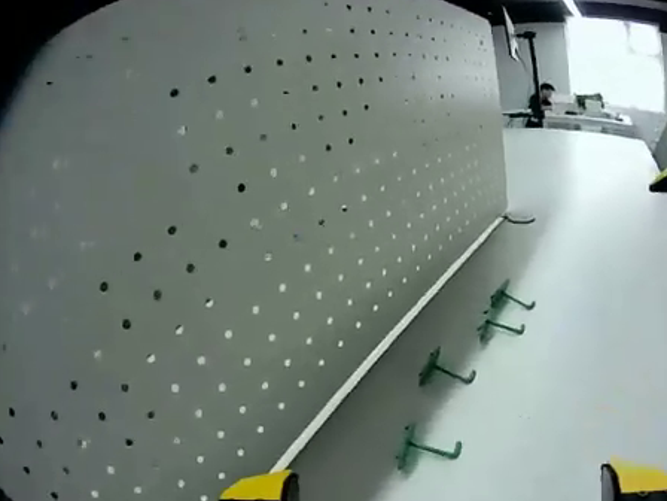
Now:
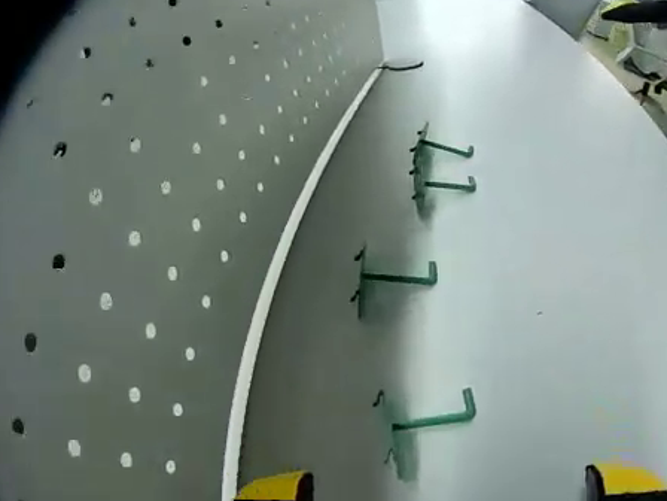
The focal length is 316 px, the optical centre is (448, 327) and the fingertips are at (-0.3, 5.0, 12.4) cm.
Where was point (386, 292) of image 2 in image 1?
[441, 378]
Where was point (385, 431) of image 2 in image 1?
[403, 442]
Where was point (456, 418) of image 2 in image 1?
[446, 453]
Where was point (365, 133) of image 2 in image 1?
[471, 272]
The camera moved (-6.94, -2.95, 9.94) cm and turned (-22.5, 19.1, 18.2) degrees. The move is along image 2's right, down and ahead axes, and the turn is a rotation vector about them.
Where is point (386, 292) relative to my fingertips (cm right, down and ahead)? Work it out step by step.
In image 1: (441, 378)
Lens distortion: small
Corrected for the turn = (441, 378) rotated by (22.5, -19.1, -18.2) degrees = (328, 270)
Disparity in x = 328 − 386 = -58 px
Pixels from centre = 328 − 448 = -120 px
Depth = (focal length × move right − pixels from centre × move ahead) / disparity = (316 × (-6.94) − (-120) × 9.94) / (-58) = (-2193.04 − (-1192.8)) / (-58) = -1000.24 / (-58) = 17.2 cm
Right of the camera = (x − centre x) × depth / focal length = (386 − 448) × 17.2 / 316 = -3.4 cm
Down from the camera = (y − centre y) × depth / focal length = (292 − 327) × 17.2 / 316 = -1.9 cm
From the fingertips = (right, down, depth) − fingertips = (-3.4, -1.9, 17.2) − (-0.3, 5.0, 12.4) = (-3.1, -6.9, 4.8) cm
Would the fingertips close on that exact spot? no
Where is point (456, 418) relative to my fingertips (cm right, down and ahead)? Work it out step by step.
In image 1: (446, 453)
Lens distortion: small
Corrected for the turn = (446, 453) rotated by (22.5, -19.1, -18.2) degrees = (361, 337)
Disparity in x = 361 − 456 = -95 px
Pixels from centre = 361 − 448 = -87 px
Depth = (focal length × move right − pixels from centre × move ahead) / disparity = (316 × (-6.94) − (-87) × 9.94) / (-95) = (-2193.04 − (-864.78)) / (-95) = -1328.26 / (-95) = 14.0 cm
Right of the camera = (x − centre x) × depth / focal length = (456 − 448) × 14.0 / 316 = 0.4 cm
Down from the camera = (y − centre y) × depth / focal length = (418 − 327) × 14.0 / 316 = 4.0 cm
From the fingertips = (right, down, depth) − fingertips = (0.4, 4.0, 14.0) − (-0.3, 5.0, 12.4) = (0.7, -1.0, 1.6) cm
Would the fingertips close on that exact spot? maybe
